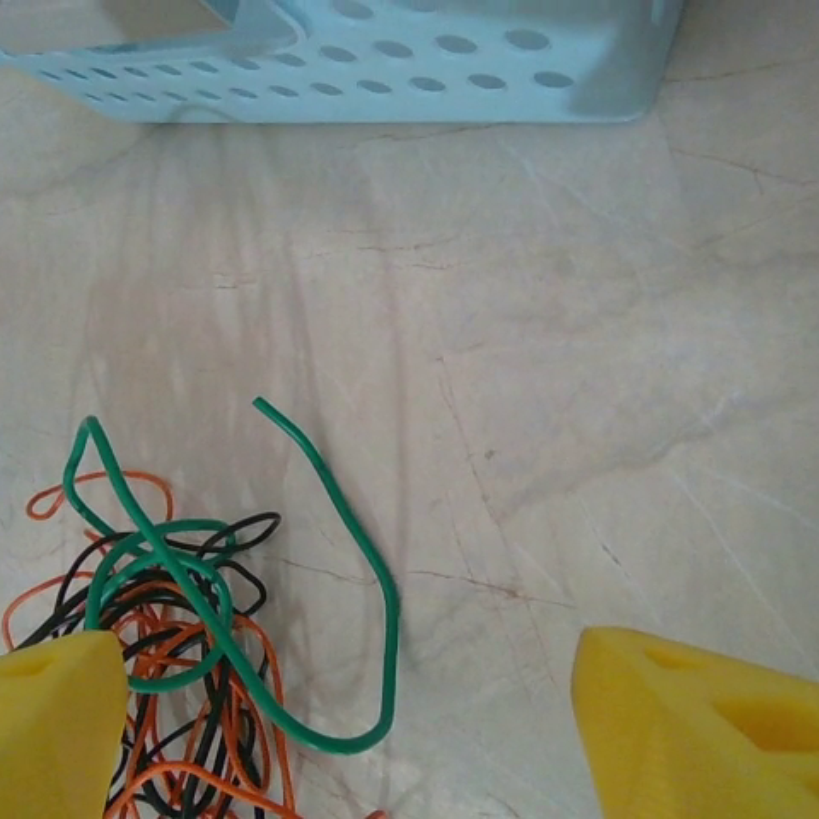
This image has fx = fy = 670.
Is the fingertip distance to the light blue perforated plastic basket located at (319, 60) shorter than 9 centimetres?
nope
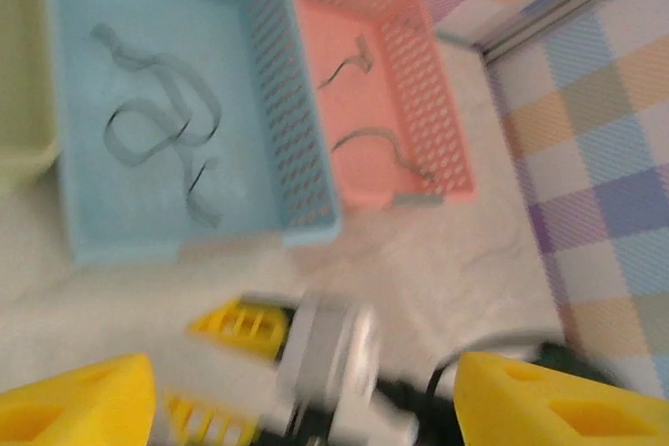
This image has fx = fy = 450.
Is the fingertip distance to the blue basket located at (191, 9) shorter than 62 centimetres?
yep
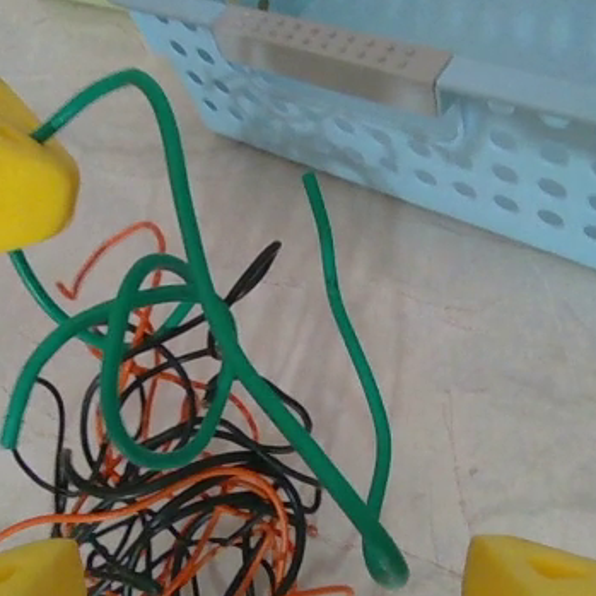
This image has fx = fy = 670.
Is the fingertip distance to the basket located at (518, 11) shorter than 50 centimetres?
yep
